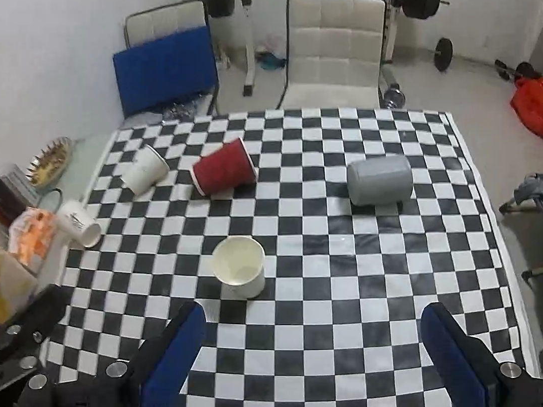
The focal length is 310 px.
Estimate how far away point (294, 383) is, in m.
0.408
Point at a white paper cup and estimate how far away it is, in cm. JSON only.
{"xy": [238, 258], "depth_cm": 43.2}
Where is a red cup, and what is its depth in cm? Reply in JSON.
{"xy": [224, 169], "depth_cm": 53.9}
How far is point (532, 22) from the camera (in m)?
1.881
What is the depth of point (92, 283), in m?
0.474
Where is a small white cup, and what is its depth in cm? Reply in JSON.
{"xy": [73, 219], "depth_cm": 47.6}
